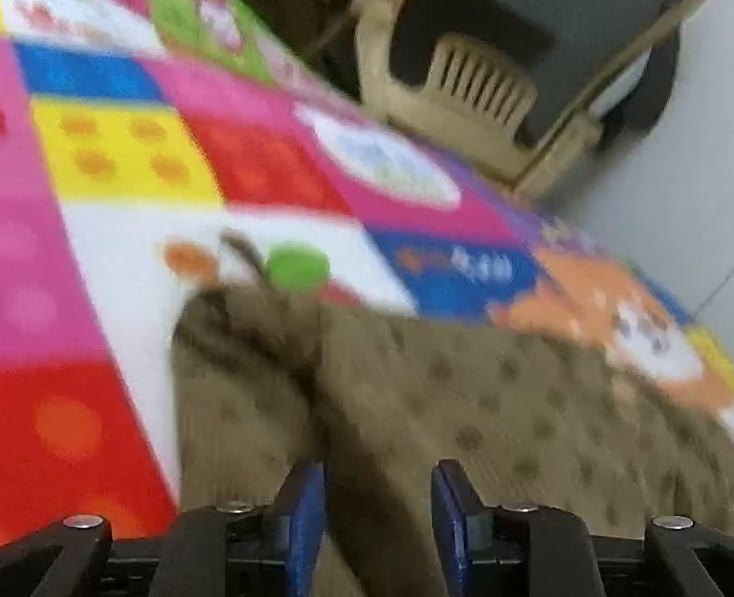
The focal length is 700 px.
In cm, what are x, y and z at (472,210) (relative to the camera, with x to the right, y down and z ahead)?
(8.6, -7.2, 56.1)

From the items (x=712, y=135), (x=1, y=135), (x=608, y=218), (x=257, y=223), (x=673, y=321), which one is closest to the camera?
(x=1, y=135)

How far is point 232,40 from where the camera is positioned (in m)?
0.78

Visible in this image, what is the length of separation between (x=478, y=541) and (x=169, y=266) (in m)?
0.23

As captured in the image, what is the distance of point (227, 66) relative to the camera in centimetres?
73.2

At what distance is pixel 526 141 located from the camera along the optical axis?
1.14 meters

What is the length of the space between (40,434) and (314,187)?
0.884 feet

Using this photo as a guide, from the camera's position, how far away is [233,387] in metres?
0.24

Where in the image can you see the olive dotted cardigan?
(468, 402)

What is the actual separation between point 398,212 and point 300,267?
0.14 m

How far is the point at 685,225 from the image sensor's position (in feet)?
3.31

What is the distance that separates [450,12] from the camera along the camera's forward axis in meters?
1.01

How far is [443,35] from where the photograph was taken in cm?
102.8

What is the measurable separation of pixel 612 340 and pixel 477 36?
0.69 m

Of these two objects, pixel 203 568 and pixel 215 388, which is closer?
pixel 203 568

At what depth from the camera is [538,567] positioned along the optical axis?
8.2 centimetres

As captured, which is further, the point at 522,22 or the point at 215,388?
the point at 522,22

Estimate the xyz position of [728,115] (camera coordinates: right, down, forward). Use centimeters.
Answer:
(57.6, -29.4, 97.5)
